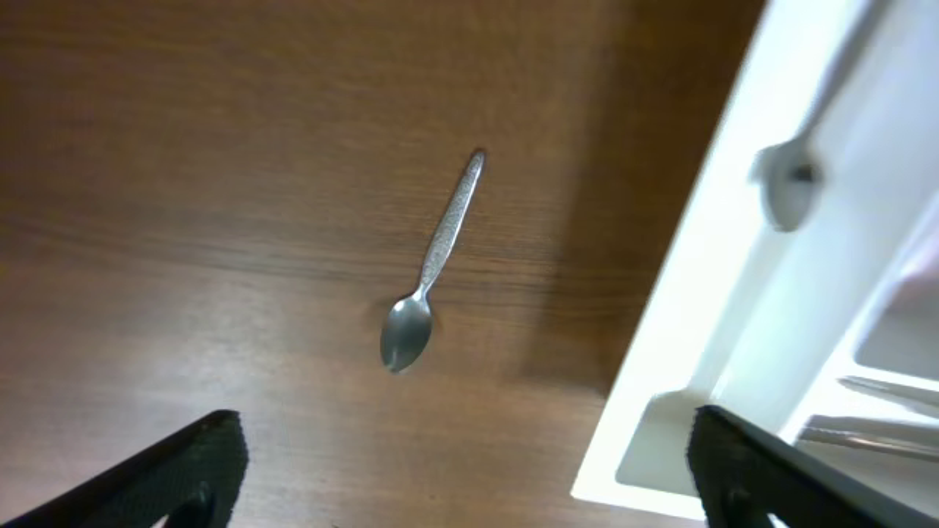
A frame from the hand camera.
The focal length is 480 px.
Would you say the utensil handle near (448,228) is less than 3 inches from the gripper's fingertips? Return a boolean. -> false
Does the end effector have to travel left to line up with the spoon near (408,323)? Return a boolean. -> true
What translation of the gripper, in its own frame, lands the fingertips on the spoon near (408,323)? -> left 1.4 inches, down 3.2 inches, forward 6.5 inches
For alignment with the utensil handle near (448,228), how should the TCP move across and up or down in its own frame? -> left 0.5 inches, down 0.9 inches
